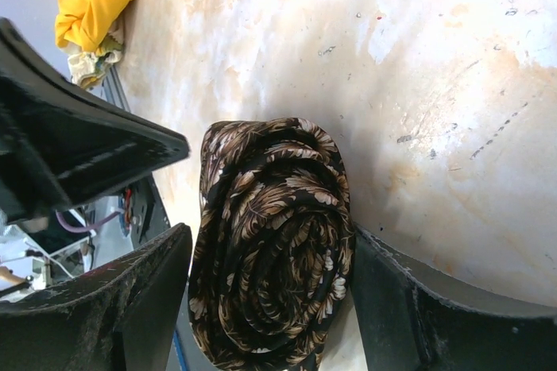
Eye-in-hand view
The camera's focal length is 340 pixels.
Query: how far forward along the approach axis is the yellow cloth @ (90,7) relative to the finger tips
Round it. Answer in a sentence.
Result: The forward distance from the fingertips along the gripper's pointing direction to the yellow cloth @ (90,7) is 37 centimetres.
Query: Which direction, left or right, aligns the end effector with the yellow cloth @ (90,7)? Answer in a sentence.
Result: With the gripper as reference, the yellow cloth @ (90,7) sits to the left.
